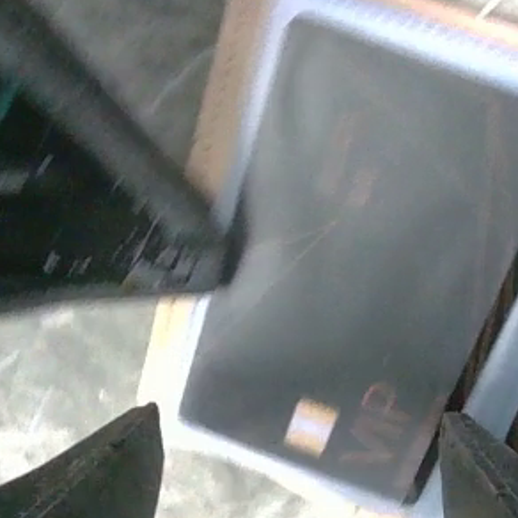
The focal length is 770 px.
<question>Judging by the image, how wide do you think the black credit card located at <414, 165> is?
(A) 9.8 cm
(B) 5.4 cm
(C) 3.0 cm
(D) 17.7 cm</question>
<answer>B</answer>
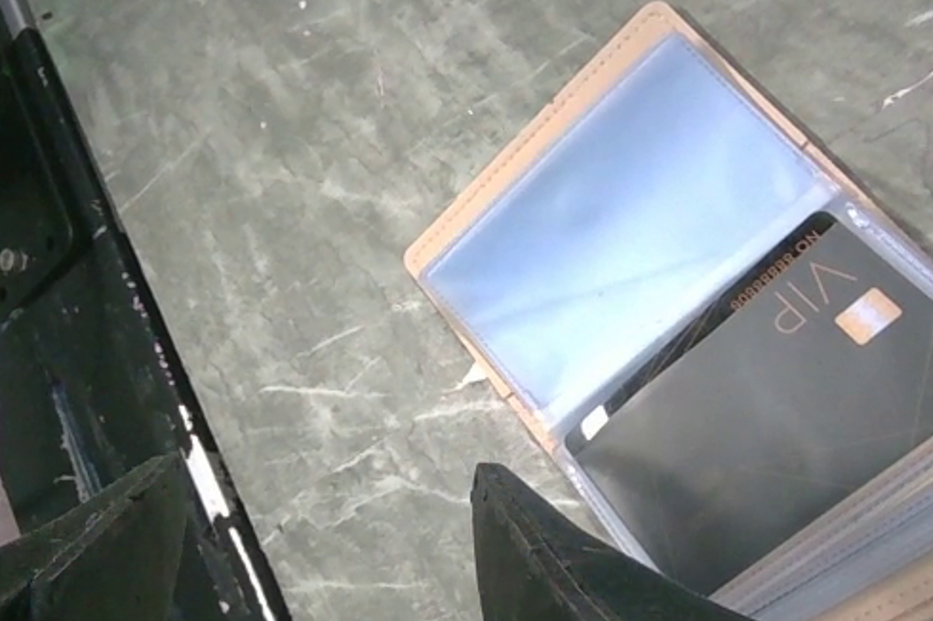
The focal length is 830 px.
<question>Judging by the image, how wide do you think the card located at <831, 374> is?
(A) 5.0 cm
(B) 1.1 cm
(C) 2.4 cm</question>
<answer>A</answer>
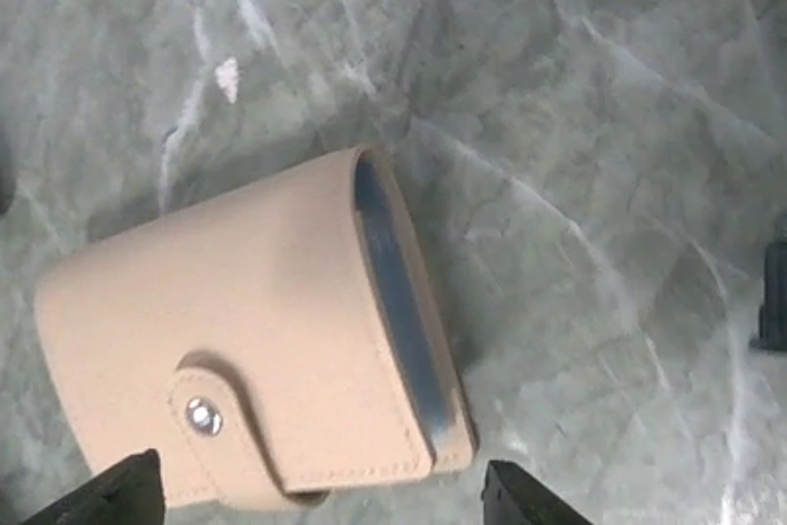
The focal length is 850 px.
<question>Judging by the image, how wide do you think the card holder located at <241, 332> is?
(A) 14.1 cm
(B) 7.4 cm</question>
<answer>B</answer>
